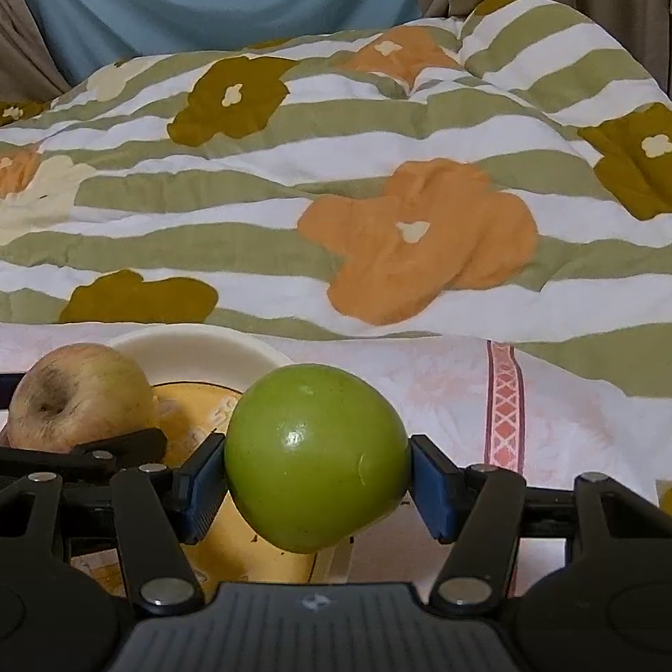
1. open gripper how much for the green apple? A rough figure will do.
5 cm
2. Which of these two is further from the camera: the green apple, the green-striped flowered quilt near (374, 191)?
the green-striped flowered quilt
